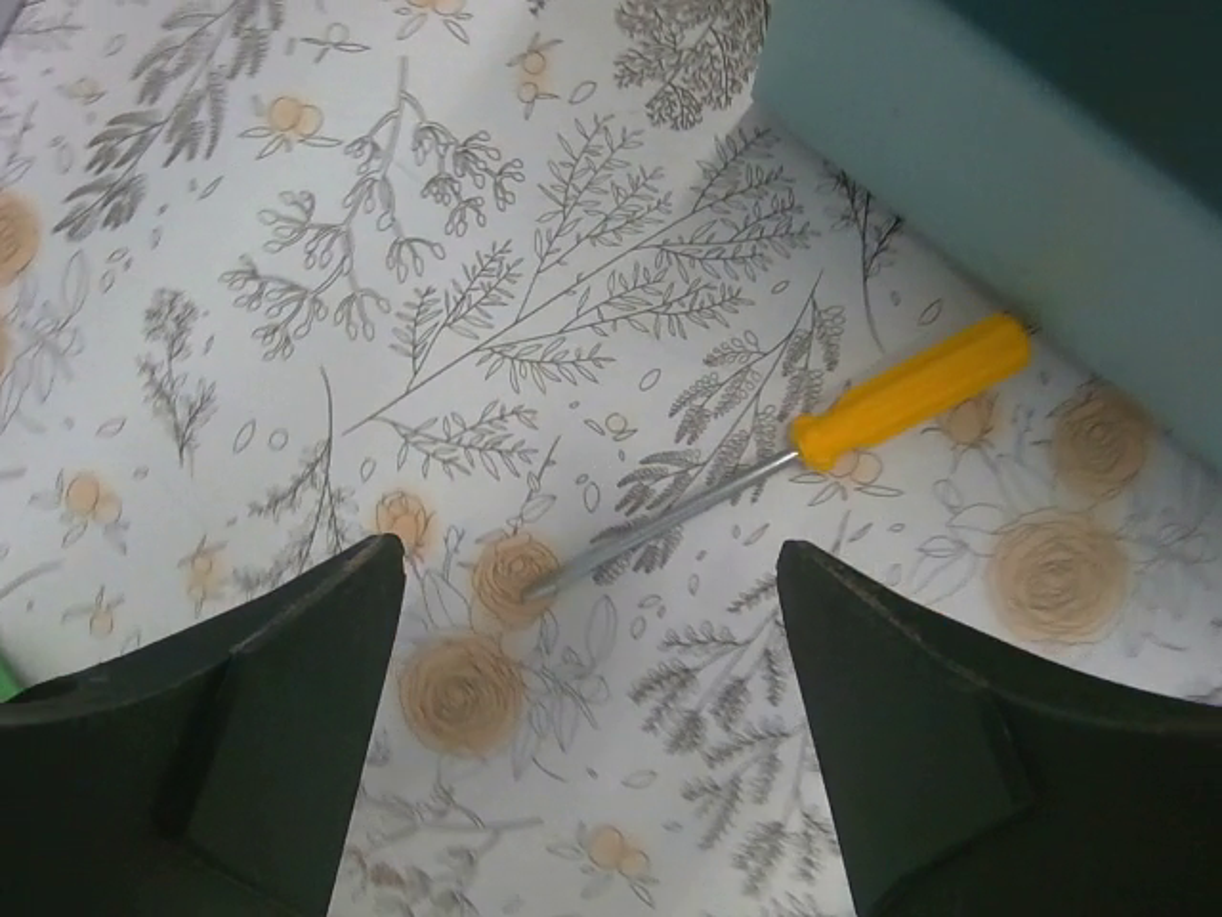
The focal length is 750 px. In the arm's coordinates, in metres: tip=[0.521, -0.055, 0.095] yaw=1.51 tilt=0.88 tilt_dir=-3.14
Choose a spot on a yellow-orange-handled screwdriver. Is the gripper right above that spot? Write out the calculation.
Yellow-orange-handled screwdriver: at (915, 388)
Spot straight below the gripper: (613, 524)
Error right in the picture ≈ 0.084 m
Error up in the picture ≈ 0.039 m
Picture right, in the arm's axes = (cos(yaw), sin(yaw)) = (cos(1.51), sin(1.51)) = (0.061, 0.998)
Picture up, in the arm's axes = (-sin(yaw), cos(yaw)) = (-0.998, 0.061)
Move = error right * picture right + error up * picture up = 0.084 * (0.061, 0.998) + 0.039 * (-0.998, 0.061) = (-0.034, 0.086) m
New position = tip + move = (0.521, -0.055) + (-0.034, 0.086) = (0.487, 0.031) m
Distance to move = sqrt((-0.034)^2 + 0.086^2) = 0.092 m
Lined up (within 0.02 m)? 0.092 >= 0.02, so no
